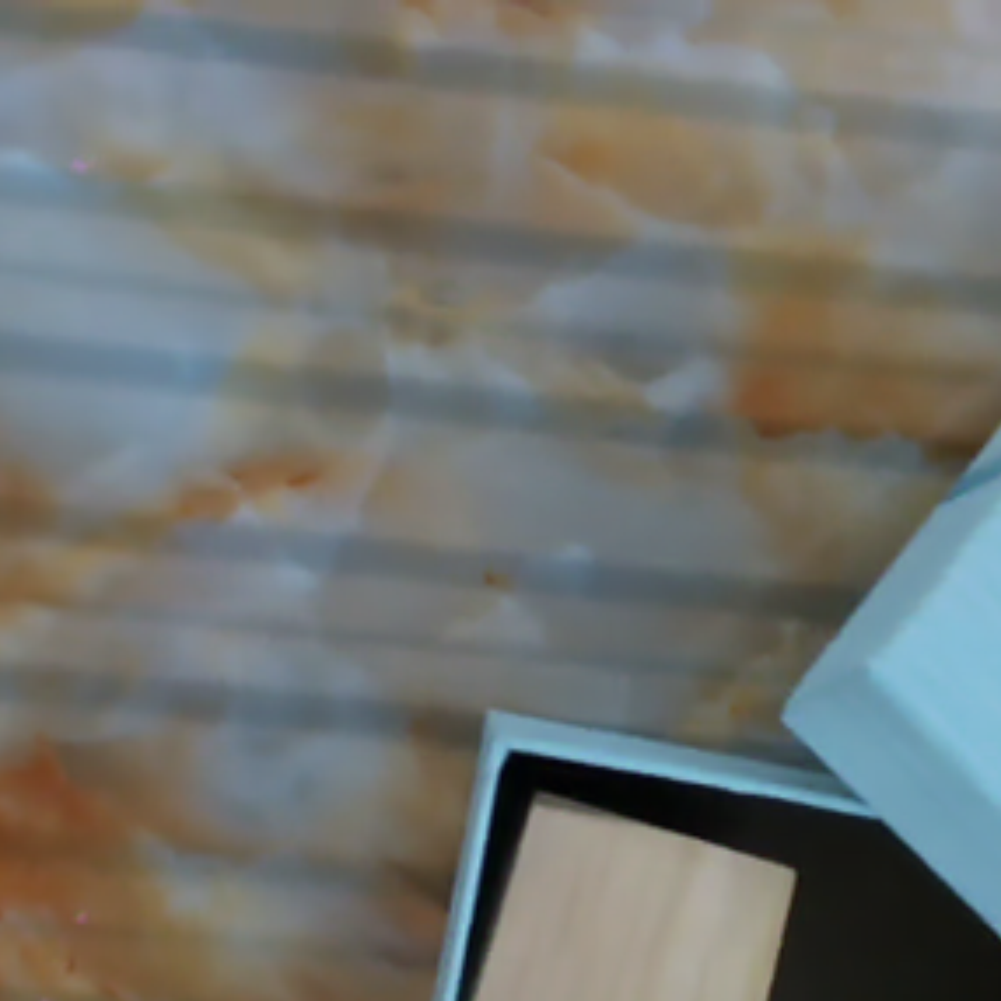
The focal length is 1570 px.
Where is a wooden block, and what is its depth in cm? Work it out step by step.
Location: (638, 925)
Endpoints: (501, 911), (770, 975)
Size in the image = sqrt((770 - 501)**2 + (975 - 911)**2) = 277 px
Real size ~ 5.8 cm
Depth = focal length * real size / size in the image = 1570 * 5.8 / 277 = 32.9 cm
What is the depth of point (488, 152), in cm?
38.4
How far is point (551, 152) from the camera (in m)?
0.385
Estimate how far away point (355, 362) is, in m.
0.386
